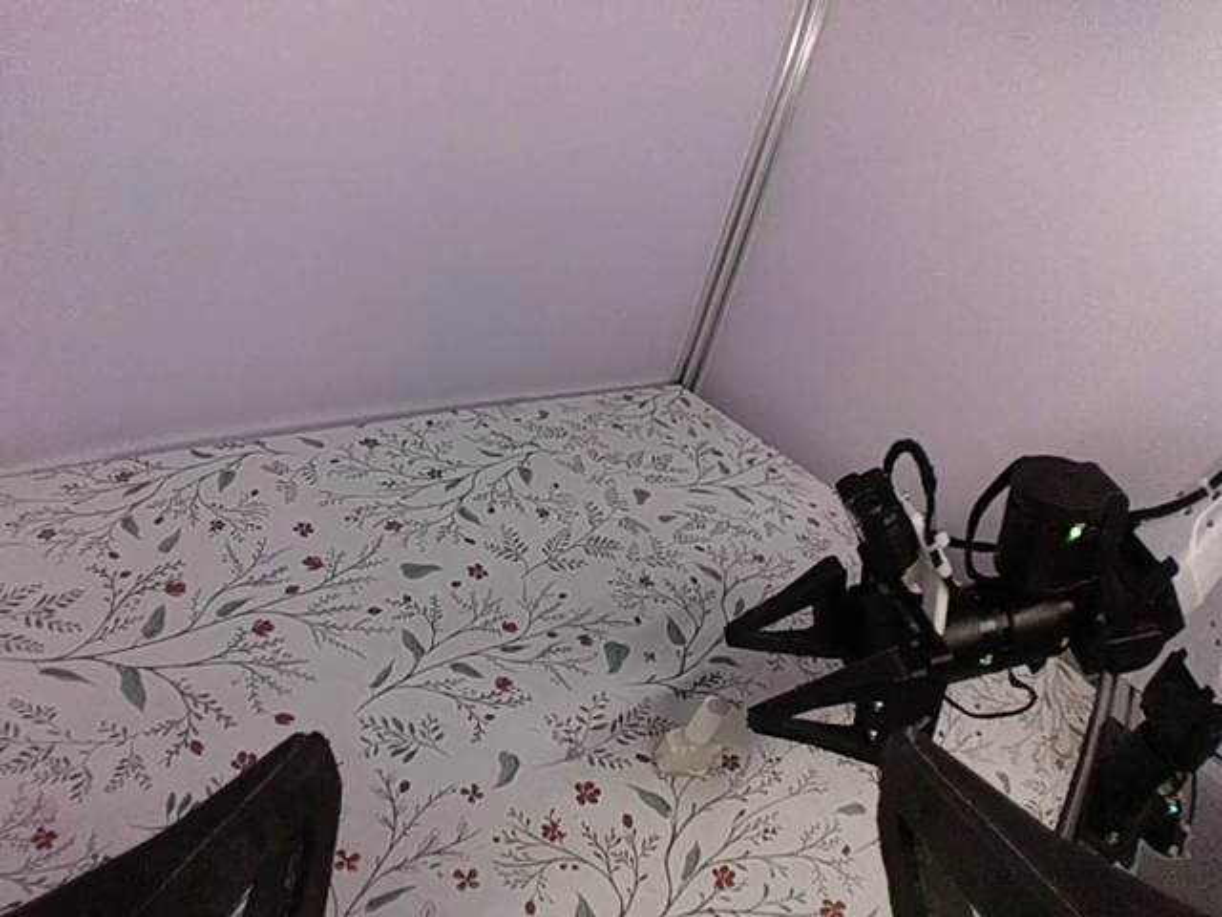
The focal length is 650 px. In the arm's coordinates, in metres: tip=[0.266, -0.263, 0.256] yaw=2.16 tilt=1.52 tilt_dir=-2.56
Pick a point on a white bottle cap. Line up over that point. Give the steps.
White bottle cap: pixel (707, 721)
Where the gripper would land: below the picture
Error right in the picture ≈ 0.127 m
Error up in the picture ≈ 0.193 m
Picture right, in the arm's axes = (cos(yaw), sin(yaw)) = (cos(2.16), sin(2.16)) = (-0.556, 0.831)
Picture up, in the arm's axes = (-sin(yaw), cos(yaw)) = (-0.831, -0.556)
Move = error right × picture right + error up × picture up = 0.127 × (-0.556, 0.831) + 0.193 × (-0.831, -0.556) = (-0.231, -0.002) m
Target = tip + move = (0.266, -0.263) + (-0.231, -0.002) = (0.035, -0.265) m
Length of the move = √((-0.231)² + (-0.002)²) = 0.231 m
Lined up already (within 0.02 m)? 0.231 ≥ 0.02, so no
